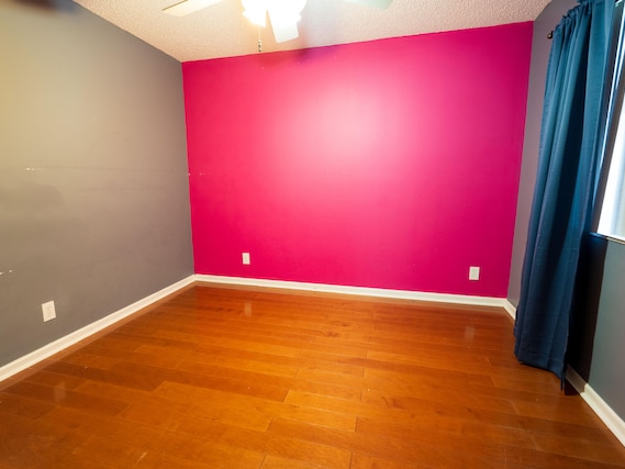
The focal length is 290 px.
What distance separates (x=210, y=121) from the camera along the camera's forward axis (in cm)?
292

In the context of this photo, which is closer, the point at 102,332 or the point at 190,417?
the point at 190,417

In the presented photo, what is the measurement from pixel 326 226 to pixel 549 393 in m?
1.92

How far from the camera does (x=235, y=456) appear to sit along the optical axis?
45.5 inches

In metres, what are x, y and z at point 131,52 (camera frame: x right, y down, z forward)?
(-1.48, -1.49, 2.32)

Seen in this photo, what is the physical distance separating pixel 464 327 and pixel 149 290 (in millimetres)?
2705

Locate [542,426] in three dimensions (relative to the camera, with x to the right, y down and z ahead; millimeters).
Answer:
(1033, 866, 1308)

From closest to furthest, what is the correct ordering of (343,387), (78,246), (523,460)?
(523,460)
(343,387)
(78,246)

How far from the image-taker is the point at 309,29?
7.38 ft

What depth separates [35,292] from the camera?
1750mm

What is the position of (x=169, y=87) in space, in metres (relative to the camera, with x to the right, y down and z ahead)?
(-1.38, -1.43, 2.75)

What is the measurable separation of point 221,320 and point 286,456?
1.34m

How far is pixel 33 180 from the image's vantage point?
5.62 ft

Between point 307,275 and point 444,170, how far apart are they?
160 centimetres

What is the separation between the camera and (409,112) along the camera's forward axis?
248 centimetres

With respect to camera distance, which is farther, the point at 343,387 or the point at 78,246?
the point at 78,246

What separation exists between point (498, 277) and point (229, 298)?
8.10ft

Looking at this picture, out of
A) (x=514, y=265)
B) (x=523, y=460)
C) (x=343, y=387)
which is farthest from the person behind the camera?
(x=514, y=265)

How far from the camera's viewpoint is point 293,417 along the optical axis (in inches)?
53.1

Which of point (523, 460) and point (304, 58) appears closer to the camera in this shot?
point (523, 460)

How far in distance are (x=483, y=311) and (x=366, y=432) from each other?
1735 mm

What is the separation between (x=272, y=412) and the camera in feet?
4.53

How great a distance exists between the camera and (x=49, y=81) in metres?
1.78
